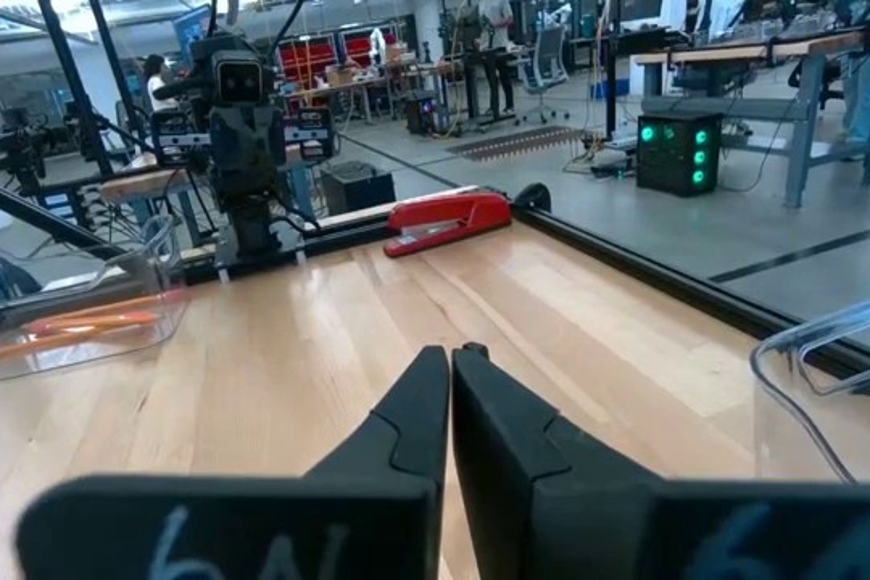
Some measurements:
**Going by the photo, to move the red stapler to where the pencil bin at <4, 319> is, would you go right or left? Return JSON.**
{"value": "left"}

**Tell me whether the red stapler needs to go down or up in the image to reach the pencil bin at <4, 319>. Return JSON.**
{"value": "down"}

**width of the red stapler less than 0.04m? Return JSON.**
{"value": false}

